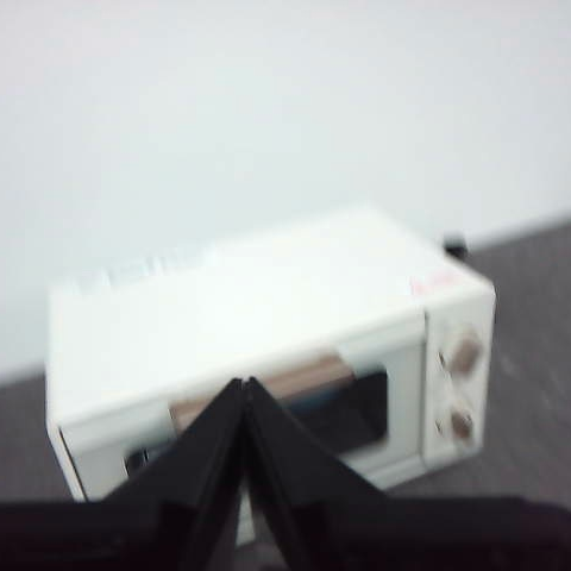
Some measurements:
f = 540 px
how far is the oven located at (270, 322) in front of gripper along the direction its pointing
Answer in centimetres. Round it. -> 29
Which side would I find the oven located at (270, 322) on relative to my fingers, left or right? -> right
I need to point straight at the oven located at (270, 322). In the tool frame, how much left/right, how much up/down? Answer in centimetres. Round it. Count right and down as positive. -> (2, 11)
